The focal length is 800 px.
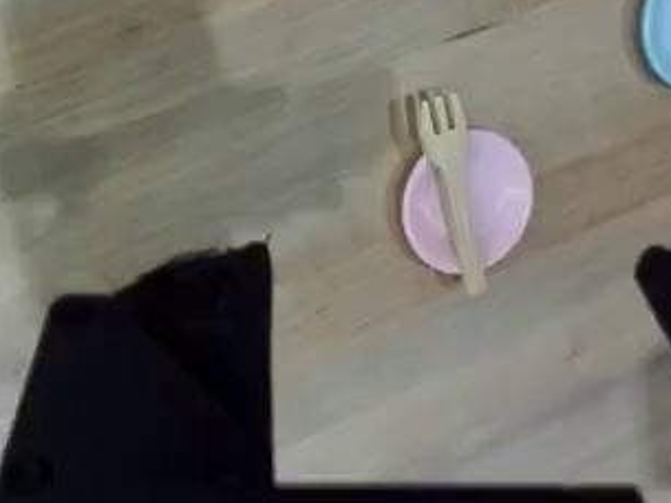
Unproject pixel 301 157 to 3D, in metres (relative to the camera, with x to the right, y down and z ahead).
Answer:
(-0.018, -0.048, 0.408)

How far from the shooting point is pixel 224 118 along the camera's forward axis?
0.387 meters

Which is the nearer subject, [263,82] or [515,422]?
[263,82]

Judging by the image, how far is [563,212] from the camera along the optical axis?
479 mm

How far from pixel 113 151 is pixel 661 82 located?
0.319 meters

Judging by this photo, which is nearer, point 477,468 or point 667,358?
point 477,468

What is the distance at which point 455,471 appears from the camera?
49.9 centimetres

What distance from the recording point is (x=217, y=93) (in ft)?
1.255

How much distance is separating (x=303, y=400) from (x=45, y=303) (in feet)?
0.491

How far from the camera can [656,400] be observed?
54.6 centimetres

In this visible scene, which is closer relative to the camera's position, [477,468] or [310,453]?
[310,453]

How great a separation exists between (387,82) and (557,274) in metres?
0.162

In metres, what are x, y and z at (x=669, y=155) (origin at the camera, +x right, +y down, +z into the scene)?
(0.200, -0.058, 0.497)

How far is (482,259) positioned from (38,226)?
23.8cm

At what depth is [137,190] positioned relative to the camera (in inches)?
14.97

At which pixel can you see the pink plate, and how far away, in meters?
(502, 186), 0.449 meters

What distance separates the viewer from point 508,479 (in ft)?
1.695

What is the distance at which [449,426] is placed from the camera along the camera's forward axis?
1.600 feet
